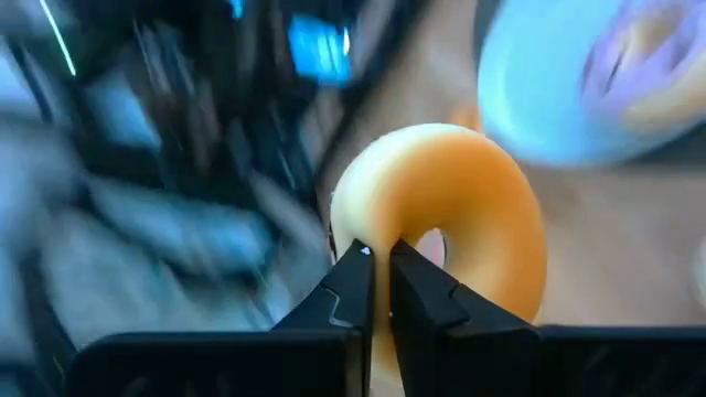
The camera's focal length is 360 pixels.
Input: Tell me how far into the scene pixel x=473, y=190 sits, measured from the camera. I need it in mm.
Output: 113 millimeters.
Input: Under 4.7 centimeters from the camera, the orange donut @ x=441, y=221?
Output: No.
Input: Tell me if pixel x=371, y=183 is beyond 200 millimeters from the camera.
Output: No.
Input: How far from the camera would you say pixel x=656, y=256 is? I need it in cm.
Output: 18.1 centimeters.
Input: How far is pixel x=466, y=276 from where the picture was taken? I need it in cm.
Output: 12.0 centimeters.
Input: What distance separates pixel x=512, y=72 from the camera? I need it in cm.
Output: 27.5 centimeters.
